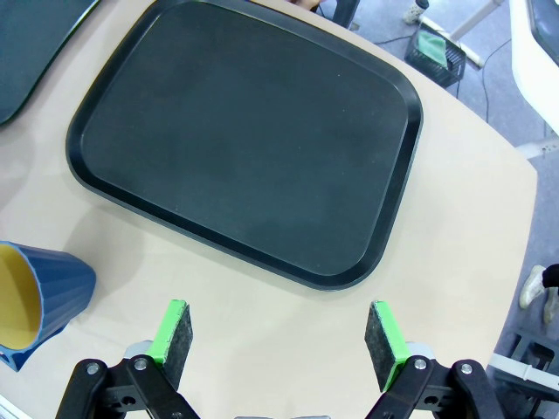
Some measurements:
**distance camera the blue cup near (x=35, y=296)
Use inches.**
About 8.9 in

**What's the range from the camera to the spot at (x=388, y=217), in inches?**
About 12.6 in

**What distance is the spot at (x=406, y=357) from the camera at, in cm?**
About 9.7 cm

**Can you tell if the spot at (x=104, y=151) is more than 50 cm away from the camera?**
No

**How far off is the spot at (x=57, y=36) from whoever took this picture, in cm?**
About 27.7 cm

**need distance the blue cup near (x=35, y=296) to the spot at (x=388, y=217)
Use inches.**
About 14.4 in

